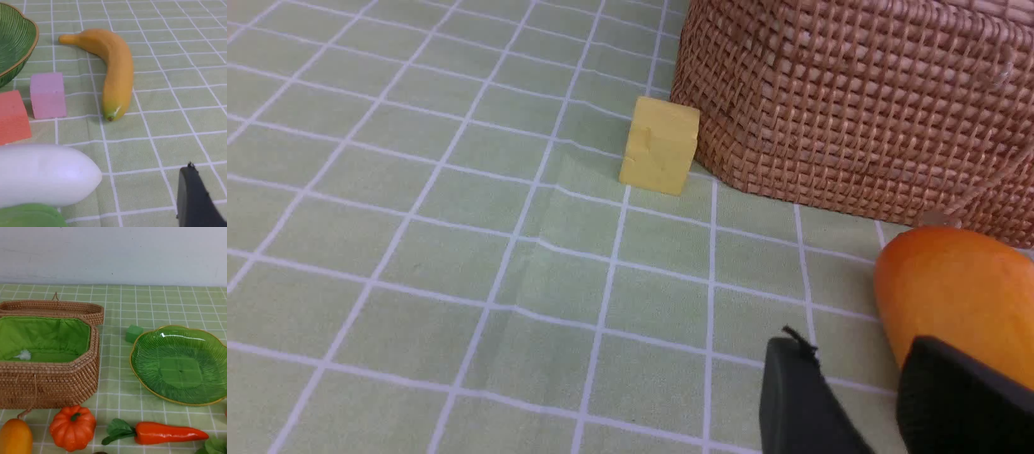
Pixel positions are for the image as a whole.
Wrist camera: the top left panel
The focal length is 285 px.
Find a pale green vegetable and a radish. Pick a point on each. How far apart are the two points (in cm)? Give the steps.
Pale green vegetable: at (5, 216), depth ≈ 19.6 cm
Radish: at (8, 180), depth ≈ 19.7 cm
Offset in the image plane ≈ 2.4 cm
Depth offset = 19.7 − 19.6 = 0.1 cm
Straight-line distance = √(offset in the image plane² + depth offset²) = √(2.4² + 0.1²) = 2.4 cm
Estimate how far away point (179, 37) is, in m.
0.46
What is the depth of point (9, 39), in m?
0.40
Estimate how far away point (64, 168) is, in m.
0.21
